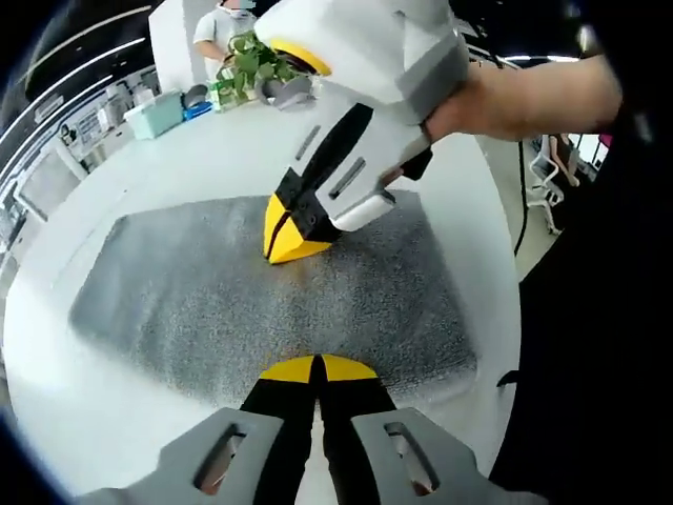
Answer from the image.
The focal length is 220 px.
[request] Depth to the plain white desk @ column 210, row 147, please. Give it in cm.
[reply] 33.4 cm.
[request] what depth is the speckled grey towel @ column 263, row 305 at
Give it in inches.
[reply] 5.6 in, roughly.
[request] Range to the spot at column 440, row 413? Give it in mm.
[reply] That's 98 mm.
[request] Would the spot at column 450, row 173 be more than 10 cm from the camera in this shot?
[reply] yes
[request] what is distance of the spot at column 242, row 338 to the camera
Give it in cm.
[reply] About 12.5 cm.
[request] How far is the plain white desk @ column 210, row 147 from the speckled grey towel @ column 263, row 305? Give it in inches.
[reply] Approximately 13.6 in.
